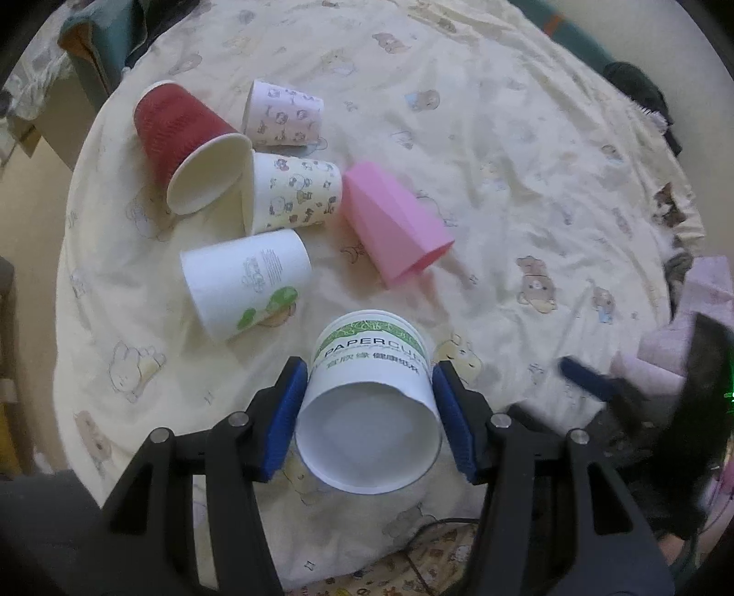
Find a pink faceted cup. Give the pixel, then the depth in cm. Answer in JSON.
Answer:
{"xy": [395, 223], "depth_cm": 20.0}

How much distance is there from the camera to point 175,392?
0.565 ft

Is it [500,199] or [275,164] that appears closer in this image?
[275,164]

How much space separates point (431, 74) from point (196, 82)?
331 millimetres

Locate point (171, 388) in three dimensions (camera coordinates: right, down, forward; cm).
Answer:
(-15.4, 7.4, 17.3)

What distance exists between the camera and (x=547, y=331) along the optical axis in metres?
0.262

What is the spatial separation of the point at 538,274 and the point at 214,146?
13.59 inches

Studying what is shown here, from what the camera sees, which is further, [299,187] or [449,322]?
[449,322]

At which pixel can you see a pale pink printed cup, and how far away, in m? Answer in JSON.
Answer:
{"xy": [282, 113], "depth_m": 0.202}

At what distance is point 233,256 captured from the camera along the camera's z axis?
0.158 meters

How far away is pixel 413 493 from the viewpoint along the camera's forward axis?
193 mm

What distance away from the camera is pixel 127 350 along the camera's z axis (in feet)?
0.519

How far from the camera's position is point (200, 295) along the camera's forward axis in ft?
0.460

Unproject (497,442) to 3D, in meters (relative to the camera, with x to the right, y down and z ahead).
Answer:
(0.036, 0.042, 0.066)

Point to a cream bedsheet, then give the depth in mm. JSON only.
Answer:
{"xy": [505, 161], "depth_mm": 315}

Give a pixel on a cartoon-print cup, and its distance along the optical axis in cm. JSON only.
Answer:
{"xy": [296, 193], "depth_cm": 18.9}

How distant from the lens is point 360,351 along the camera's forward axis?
0.099 metres

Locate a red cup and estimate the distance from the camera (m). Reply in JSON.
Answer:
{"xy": [184, 138], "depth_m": 0.153}

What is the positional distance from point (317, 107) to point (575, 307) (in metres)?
0.361

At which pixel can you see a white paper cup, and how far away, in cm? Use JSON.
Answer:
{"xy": [370, 390], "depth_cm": 8.5}

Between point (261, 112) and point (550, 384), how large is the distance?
0.380 meters

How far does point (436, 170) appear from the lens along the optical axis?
0.944 ft
